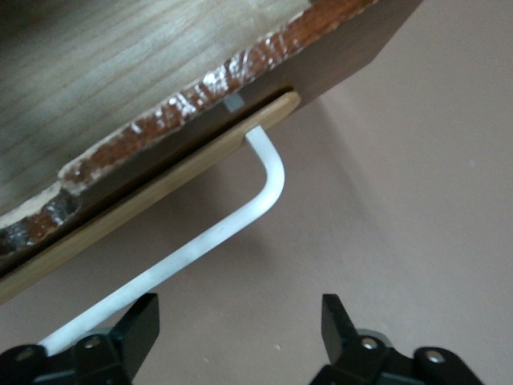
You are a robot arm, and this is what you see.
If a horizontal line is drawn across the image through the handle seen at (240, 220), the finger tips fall below it.
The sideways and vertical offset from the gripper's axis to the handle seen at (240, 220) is 0.3 centimetres to the right and 5.7 centimetres up.
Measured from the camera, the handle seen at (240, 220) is 11.9 centimetres away.
